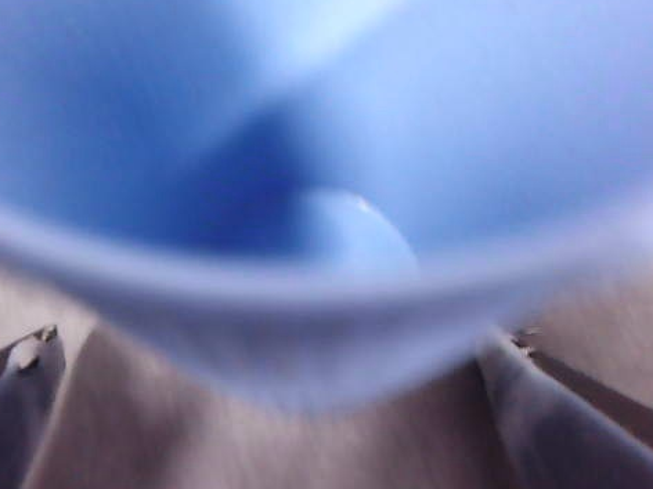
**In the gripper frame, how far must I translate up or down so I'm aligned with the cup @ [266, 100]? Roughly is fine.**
Up by 2 in.

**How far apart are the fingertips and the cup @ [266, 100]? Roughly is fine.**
2 in.

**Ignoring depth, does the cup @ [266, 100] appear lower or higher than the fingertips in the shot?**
Higher.

